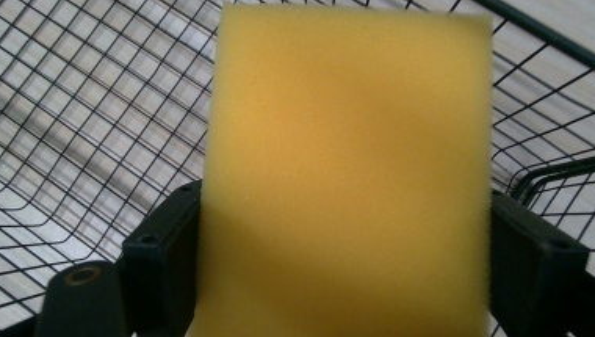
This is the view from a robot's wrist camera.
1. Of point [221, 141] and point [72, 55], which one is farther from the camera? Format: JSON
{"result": "point [72, 55]"}
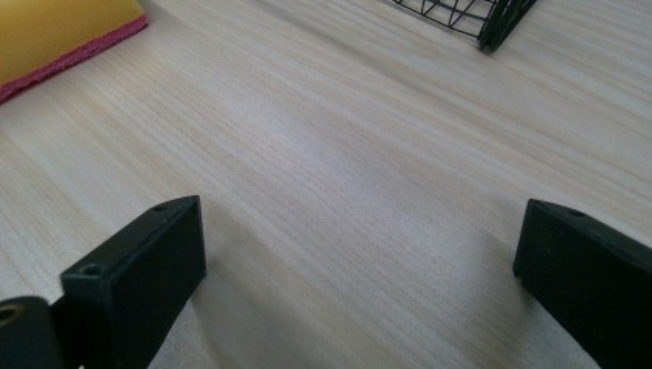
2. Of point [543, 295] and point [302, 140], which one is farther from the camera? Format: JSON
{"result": "point [302, 140]"}
